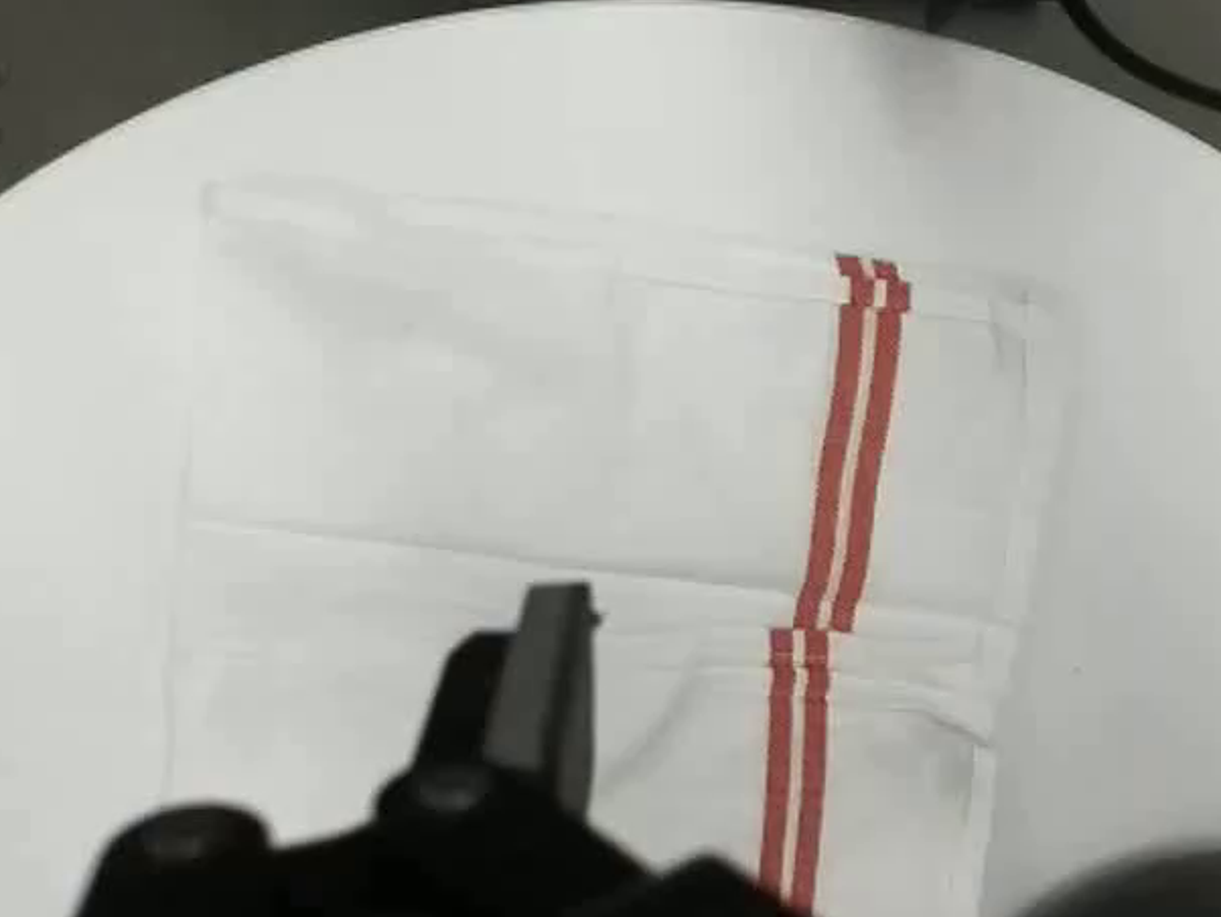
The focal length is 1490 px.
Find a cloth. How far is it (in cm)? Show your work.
Pixel: (526, 394)
Edge pixels: (185, 508), (1016, 633)
Size in the image = √((1016 − 185)² + (633 − 508)²) = 840 px
Real size ≈ 33.9 cm
Distance = focal length × real size ÷ size in the image = 1490 × 33.9 ÷ 840 = 60.1 cm
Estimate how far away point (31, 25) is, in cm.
124.4
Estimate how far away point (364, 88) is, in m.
0.562
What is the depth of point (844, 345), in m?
0.587
